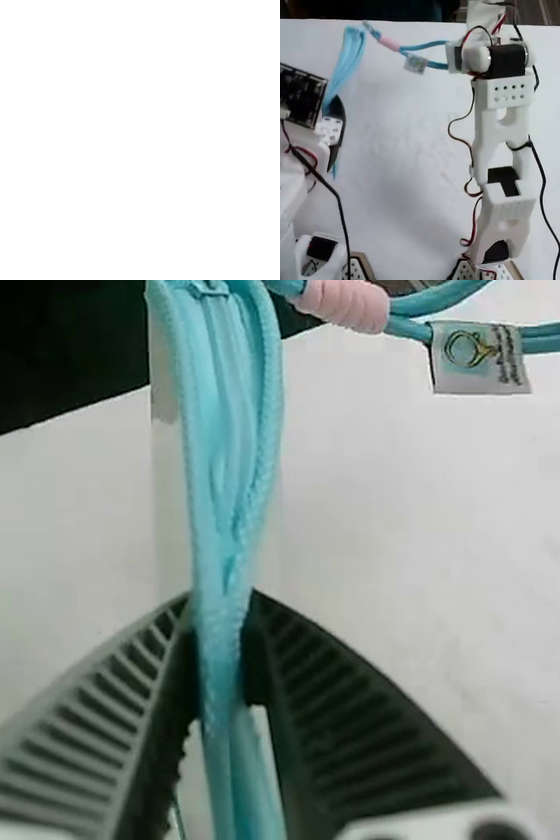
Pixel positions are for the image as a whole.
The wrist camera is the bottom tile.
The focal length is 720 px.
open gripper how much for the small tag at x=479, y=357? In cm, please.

3.1 cm.

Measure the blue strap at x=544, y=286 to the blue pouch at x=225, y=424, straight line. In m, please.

0.464 m.

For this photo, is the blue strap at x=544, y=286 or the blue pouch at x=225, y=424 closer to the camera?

The blue pouch.

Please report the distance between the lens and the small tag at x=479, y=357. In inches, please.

9.7 in.

